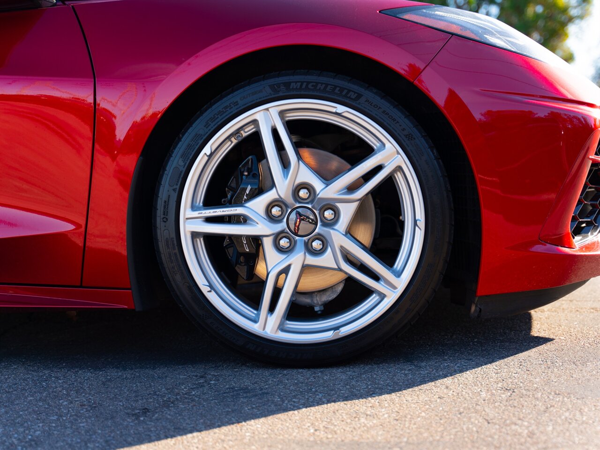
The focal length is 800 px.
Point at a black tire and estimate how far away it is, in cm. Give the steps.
Position in the image: (360, 104)
Edge pixels: (156, 210), (451, 217)
Size in the image = sqrt((451 - 156)^2 + (217 - 210)^2) = 295 px
Physical size ≈ 64.2 cm
Depth = focal length * physical size / size in the image = 800 * 64.2 / 295 = 174.1 cm
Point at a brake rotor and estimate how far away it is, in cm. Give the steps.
Position in the image: (355, 227)
Edge pixels: (315, 289), (334, 155)
Size in the image = sqrt((334 - 315)^2 + (289 - 155)^2) = 135 px
Physical size ≈ 31.5 cm
Depth = focal length * physical size / size in the image = 800 * 31.5 / 135 = 186.7 cm
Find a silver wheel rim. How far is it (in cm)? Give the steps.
Position in the image: (300, 246)
Edge pixels: (186, 261), (417, 183)
Size in the image = sqrt((417 - 186)^2 + (261 - 183)^2) = 244 px
Physical size ≈ 53.1 cm
Depth = focal length * physical size / size in the image = 800 * 53.1 / 244 = 174.1 cm
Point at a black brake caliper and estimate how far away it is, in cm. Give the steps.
Position in the image: (237, 197)
Edge pixels: (241, 276), (246, 160)
Size in the image = sqrt((246 - 241)^2 + (276 - 160)^2) = 116 px
Physical size ≈ 27.0 cm
Depth = focal length * physical size / size in the image = 800 * 27.0 / 116 = 186.2 cm
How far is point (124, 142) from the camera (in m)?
1.725
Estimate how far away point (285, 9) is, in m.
1.732
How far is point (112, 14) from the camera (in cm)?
174.4
